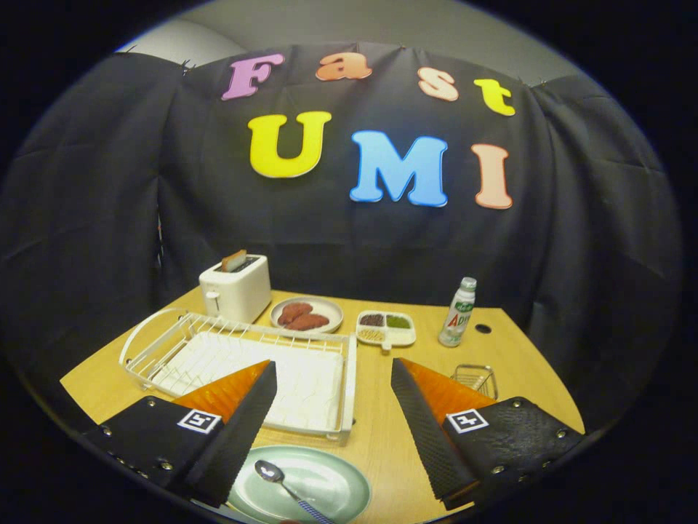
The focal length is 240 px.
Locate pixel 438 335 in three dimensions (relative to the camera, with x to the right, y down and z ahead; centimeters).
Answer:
(24.2, 22.3, 58.3)

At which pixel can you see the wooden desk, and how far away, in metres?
(377, 429), 0.283 metres

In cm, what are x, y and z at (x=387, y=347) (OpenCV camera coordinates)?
(9.0, 22.2, 50.5)

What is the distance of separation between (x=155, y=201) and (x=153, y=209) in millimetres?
44

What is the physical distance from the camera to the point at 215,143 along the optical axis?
0.762 metres

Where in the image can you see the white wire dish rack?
[244,359]

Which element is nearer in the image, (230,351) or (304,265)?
(230,351)

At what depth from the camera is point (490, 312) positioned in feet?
2.292

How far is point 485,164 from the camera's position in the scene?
77.1 cm

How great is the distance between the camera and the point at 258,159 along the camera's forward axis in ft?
2.593

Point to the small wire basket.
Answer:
(475, 378)

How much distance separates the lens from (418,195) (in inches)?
32.10

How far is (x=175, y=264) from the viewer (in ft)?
2.891

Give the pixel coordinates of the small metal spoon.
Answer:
[283, 482]

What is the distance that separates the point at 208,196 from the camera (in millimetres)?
823

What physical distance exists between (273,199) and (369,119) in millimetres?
514

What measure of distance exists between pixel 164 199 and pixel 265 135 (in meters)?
0.569

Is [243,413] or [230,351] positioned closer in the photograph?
[243,413]

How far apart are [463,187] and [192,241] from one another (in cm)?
113.9

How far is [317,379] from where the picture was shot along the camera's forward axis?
1.318 feet

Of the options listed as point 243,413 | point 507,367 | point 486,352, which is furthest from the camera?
point 486,352
